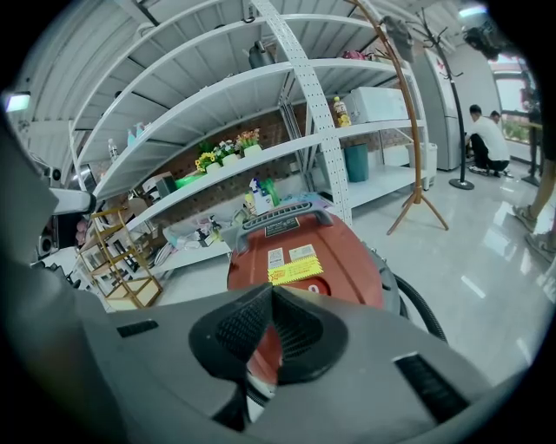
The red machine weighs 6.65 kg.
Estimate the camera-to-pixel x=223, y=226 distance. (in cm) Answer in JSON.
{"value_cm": 100.7}
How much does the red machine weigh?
The red machine weighs 6.65 kg.
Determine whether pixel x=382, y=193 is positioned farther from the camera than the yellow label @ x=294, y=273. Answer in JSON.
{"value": true}
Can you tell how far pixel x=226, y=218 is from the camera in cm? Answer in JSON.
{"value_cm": 136.8}
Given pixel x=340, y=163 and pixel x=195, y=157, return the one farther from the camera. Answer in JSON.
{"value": "pixel x=195, y=157"}
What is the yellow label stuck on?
the red machine
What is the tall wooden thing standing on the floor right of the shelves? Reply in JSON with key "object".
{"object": "coat rack"}
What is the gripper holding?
nothing
